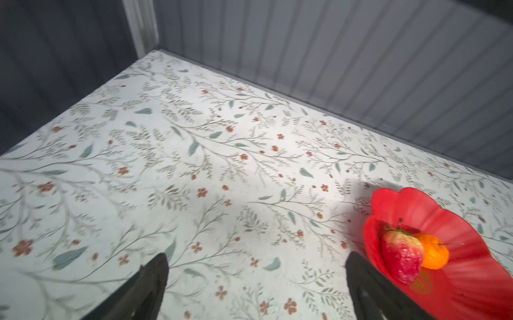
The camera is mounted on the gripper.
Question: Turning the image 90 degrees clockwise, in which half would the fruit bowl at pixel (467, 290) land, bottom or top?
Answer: bottom

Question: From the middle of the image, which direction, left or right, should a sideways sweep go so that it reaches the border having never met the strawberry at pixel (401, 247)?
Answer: left

